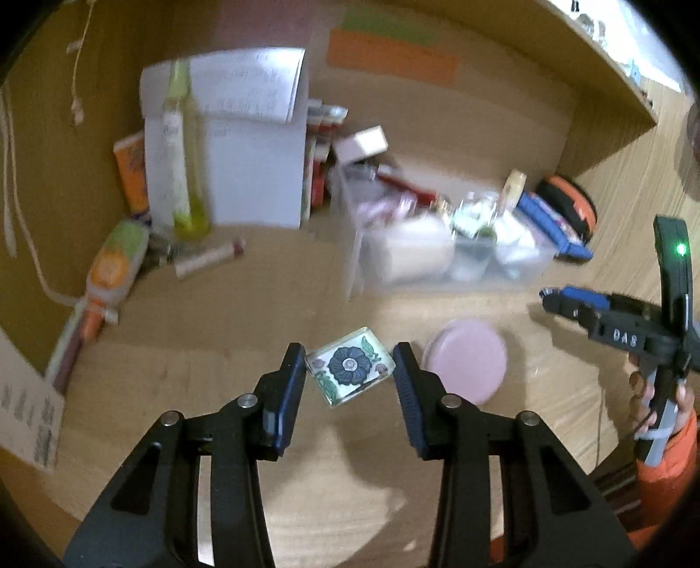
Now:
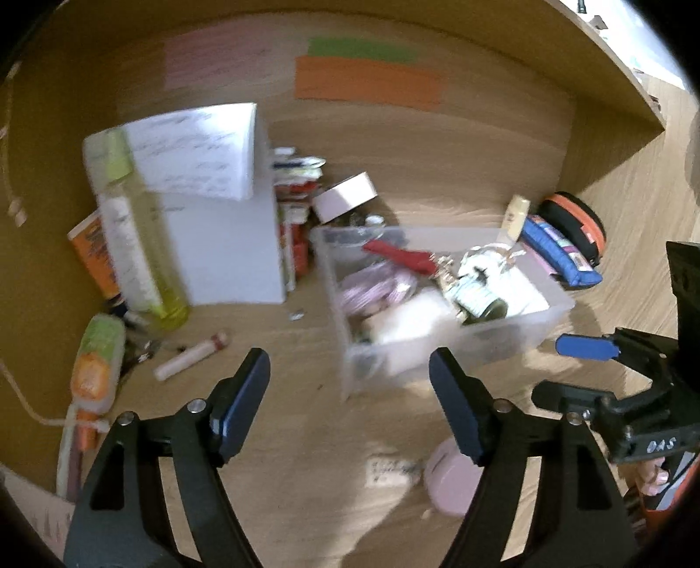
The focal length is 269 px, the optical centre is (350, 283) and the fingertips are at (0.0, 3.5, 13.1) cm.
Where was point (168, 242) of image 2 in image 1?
[205, 163]
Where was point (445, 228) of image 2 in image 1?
[447, 180]
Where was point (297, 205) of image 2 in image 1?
[321, 144]
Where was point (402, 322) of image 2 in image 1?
[405, 232]
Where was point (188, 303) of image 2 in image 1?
[212, 221]
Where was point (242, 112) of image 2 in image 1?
[295, 53]
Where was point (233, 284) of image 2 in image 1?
[256, 206]
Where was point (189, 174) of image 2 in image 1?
[241, 98]
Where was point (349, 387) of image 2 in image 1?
[354, 283]
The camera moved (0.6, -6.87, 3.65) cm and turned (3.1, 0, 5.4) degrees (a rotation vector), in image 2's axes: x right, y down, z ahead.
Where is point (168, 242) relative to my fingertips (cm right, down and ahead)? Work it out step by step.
Same point in image 1: (205, 163)
Lens distortion: too large to triangulate
Depth by eye ≈ 23.0 cm
Right of the camera ≈ -18.8 cm
Down from the camera ≈ -4.2 cm
Offset = (right, down, depth) - fingertips = (-18.8, -4.2, 23.0) - (0.0, 3.5, 13.1) = (-18.8, -7.7, 9.9) cm
Would the fingertips close on that exact spot? no
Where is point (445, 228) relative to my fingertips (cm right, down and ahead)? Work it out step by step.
Same point in image 1: (447, 180)
Lens distortion: too large to triangulate
Depth by eye ≈ 30.4 cm
Right of the camera ≈ 11.4 cm
Down from the camera ≈ -6.5 cm
Offset = (right, down, depth) - fingertips = (11.4, -6.5, 30.4) - (0.0, 3.5, 13.1) = (11.4, -10.0, 17.3) cm
Would the fingertips close on that exact spot? no
